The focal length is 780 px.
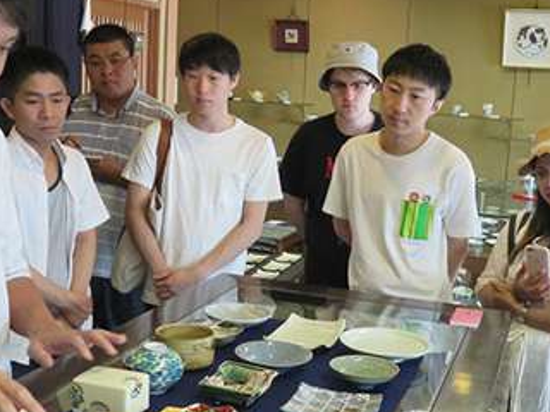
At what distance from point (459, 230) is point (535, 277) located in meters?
0.31

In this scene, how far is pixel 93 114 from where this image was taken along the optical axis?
119 inches

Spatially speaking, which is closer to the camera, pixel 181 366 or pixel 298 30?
pixel 181 366

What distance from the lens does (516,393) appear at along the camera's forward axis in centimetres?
206

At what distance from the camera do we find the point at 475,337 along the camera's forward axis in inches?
68.1

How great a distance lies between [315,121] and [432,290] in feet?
2.87

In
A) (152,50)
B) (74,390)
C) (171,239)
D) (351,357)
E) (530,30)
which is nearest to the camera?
(74,390)

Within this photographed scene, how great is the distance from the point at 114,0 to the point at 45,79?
5.55 feet

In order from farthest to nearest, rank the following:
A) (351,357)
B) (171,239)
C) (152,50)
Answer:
(152,50) > (171,239) > (351,357)

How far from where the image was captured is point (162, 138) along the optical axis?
7.92 feet

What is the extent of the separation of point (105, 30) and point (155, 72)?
1344 millimetres

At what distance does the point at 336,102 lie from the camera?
2763 mm

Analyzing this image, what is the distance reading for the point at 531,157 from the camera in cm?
215

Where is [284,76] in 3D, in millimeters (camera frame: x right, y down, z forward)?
(86, -1160, 6932)

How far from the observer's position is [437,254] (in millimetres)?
2263

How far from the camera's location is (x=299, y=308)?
6.28 ft

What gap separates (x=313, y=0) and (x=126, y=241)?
4.62 metres

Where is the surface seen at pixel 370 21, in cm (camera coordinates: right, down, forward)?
(81, -157, 658)

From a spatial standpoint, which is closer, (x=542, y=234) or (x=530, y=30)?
(x=542, y=234)

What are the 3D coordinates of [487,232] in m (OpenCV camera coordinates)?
(1.26, 0.16, 4.58)

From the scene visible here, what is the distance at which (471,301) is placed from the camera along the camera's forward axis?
3.09m

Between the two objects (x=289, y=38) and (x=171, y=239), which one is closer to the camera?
(x=171, y=239)

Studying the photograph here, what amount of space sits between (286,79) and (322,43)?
46 cm
